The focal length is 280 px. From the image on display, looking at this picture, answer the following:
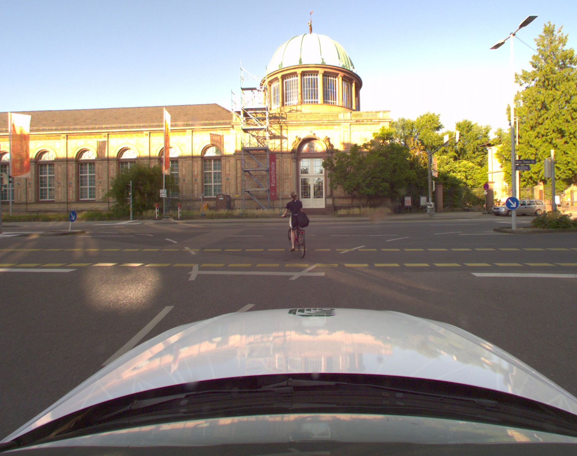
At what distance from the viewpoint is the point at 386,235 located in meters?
11.9

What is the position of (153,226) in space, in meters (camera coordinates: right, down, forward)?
(-9.36, -0.15, 20.62)

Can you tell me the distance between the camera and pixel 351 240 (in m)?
10.5

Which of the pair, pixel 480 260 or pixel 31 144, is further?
pixel 31 144

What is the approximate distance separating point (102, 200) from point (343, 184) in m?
22.3

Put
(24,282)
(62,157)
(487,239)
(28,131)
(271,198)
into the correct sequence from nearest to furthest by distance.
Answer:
(24,282), (487,239), (271,198), (28,131), (62,157)

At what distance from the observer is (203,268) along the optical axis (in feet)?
22.9

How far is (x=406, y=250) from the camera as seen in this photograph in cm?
828

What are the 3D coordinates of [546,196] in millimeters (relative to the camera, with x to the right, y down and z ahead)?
(28427, -3393, 29231)

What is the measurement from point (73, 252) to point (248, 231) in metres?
6.98

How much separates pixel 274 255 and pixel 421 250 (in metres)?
4.31

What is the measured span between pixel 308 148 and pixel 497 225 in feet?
62.5

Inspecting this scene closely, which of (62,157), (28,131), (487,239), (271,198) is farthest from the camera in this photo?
(62,157)

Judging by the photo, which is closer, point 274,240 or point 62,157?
point 274,240

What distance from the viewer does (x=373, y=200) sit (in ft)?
88.7

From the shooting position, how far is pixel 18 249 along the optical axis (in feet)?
35.1

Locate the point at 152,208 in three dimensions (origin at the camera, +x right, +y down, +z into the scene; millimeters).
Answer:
(-12916, -1891, 28066)

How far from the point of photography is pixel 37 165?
34366 mm

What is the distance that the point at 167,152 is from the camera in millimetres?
27638

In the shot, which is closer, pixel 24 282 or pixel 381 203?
pixel 24 282

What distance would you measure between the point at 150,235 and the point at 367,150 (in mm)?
22238

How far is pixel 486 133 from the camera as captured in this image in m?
54.3

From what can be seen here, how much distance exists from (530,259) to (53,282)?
34.9 ft
